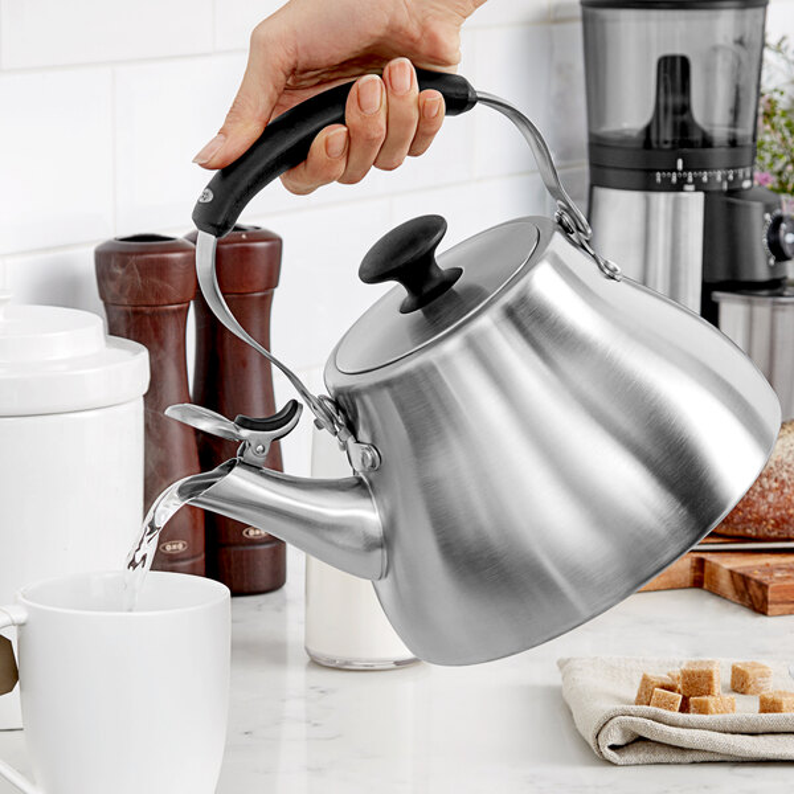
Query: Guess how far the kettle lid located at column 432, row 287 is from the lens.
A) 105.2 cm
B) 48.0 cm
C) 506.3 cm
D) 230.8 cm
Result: A
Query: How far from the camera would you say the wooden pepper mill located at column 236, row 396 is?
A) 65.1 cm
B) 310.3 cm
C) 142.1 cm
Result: C
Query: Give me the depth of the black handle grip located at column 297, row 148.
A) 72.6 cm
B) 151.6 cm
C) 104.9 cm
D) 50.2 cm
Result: C
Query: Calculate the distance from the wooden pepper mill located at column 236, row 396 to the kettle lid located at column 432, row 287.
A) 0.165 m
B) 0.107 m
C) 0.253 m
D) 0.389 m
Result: D
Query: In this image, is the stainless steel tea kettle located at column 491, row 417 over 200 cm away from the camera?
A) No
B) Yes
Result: A
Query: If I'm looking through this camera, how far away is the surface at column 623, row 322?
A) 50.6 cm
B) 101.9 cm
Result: B
